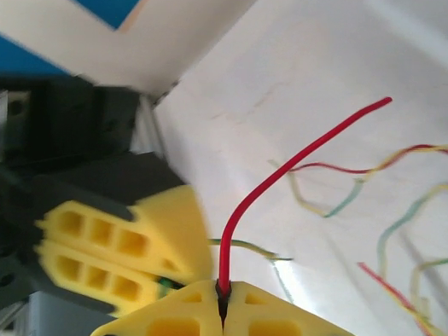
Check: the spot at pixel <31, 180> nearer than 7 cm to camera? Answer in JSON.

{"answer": false}

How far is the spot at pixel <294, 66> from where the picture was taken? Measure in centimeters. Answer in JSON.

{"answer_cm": 48.7}

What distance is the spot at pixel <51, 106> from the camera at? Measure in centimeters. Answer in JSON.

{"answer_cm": 13.4}

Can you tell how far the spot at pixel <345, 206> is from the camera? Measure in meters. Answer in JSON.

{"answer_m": 0.369}

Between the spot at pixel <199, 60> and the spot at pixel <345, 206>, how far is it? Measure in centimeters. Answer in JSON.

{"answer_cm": 41.9}

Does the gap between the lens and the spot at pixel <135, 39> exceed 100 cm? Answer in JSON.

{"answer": false}

